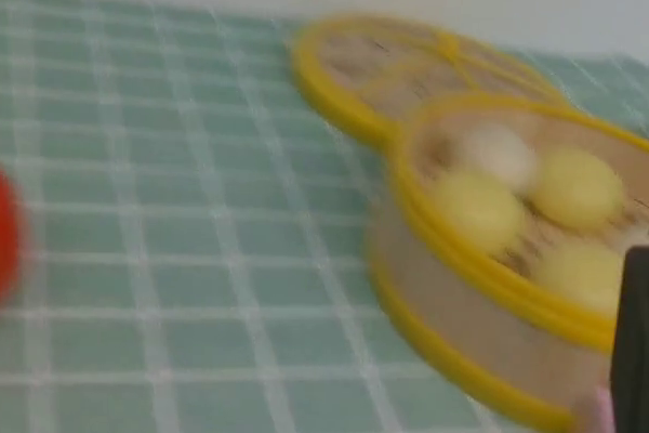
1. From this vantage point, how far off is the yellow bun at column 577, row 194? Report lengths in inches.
The yellow bun at column 577, row 194 sits 22.8 in from the camera.
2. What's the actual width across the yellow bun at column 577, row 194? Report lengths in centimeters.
Side to side, the width of the yellow bun at column 577, row 194 is about 5.7 cm.
